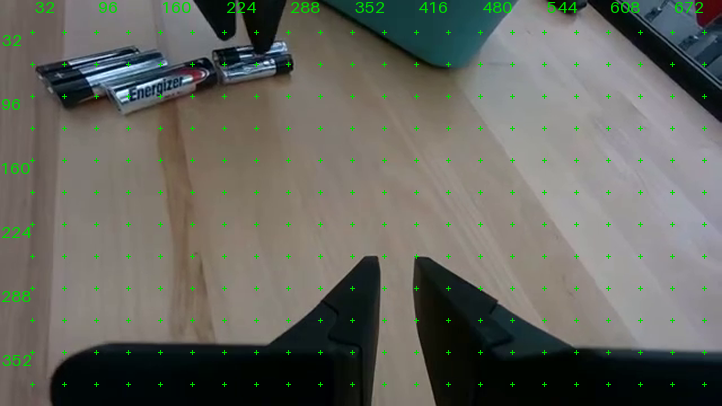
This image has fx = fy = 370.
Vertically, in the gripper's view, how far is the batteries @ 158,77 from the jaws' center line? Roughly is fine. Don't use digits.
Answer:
Fifty-two millimetres up.
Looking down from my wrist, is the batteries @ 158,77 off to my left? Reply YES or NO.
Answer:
YES.
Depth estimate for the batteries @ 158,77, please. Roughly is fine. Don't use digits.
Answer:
One hundred seventy-five millimetres.
